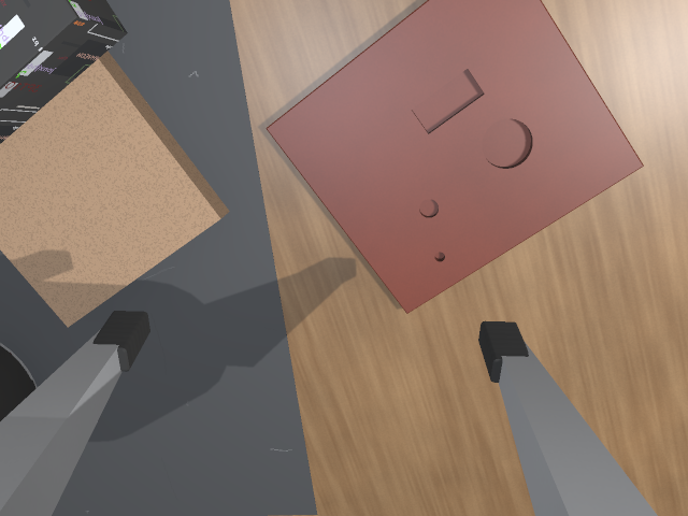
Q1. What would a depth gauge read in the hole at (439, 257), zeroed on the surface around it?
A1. about 0.4 centimetres

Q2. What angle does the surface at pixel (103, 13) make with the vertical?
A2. about 0 degrees

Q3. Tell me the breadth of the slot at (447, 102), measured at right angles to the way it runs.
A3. about 1.2 centimetres

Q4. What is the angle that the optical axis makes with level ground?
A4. about 70 degrees

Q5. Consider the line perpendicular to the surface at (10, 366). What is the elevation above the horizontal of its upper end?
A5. about 0 degrees

